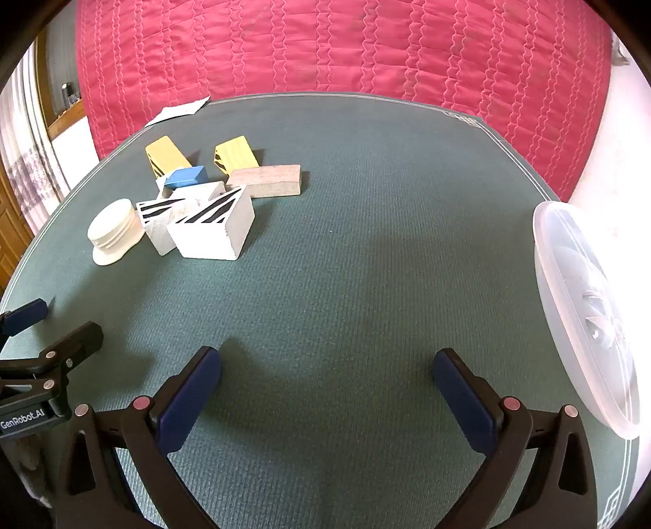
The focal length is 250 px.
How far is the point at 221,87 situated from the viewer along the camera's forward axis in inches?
17.55

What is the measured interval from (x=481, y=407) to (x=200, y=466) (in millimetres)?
117

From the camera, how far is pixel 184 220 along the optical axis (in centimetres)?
13.1

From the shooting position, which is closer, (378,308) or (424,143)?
(378,308)

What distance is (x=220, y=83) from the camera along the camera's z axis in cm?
43.6

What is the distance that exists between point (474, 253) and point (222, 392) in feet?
0.589

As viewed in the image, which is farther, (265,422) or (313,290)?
(313,290)

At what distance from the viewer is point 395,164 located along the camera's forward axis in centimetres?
22.9

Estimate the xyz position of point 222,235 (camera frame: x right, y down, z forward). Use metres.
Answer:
(-0.058, -0.023, 0.133)

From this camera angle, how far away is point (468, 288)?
139mm

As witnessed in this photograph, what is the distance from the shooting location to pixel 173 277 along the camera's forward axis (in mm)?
142

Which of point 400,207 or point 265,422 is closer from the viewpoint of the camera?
point 265,422

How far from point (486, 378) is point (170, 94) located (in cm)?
80.3

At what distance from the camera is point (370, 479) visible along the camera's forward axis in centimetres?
7.9

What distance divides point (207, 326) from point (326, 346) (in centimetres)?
6.4

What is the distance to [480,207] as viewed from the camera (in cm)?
19.4

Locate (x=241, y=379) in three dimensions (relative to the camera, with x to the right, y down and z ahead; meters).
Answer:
(-0.040, 0.049, 0.107)
